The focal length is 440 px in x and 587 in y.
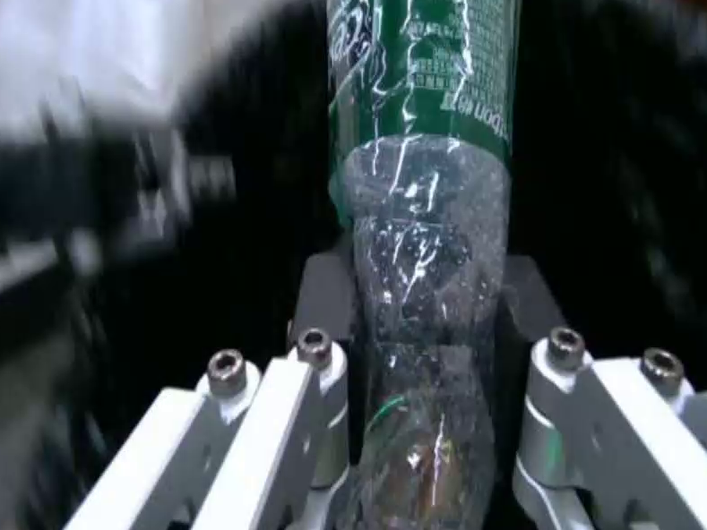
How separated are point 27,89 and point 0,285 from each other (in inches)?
6.41

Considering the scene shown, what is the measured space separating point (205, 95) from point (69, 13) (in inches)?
10.05

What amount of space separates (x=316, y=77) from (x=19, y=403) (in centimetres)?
49.5

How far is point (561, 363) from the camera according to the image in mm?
82

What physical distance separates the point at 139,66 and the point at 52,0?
7.0 cm

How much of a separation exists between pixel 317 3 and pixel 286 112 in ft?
0.139

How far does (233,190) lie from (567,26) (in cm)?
16.1

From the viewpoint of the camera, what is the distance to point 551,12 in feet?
0.617

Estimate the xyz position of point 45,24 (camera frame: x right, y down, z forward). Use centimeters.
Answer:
(-25.1, -14.8, 36.5)

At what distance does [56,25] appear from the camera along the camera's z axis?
0.368m

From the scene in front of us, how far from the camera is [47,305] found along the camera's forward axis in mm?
485

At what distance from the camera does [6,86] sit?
0.362 metres

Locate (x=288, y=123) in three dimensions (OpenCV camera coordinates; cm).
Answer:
(-3.2, -5.4, 22.2)

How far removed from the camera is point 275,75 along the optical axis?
0.216m

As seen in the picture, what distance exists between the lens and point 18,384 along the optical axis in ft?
1.638

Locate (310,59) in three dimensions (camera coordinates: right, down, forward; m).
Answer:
(-0.021, -0.077, 0.217)

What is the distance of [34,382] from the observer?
0.510 m

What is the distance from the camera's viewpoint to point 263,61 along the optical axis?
214 millimetres
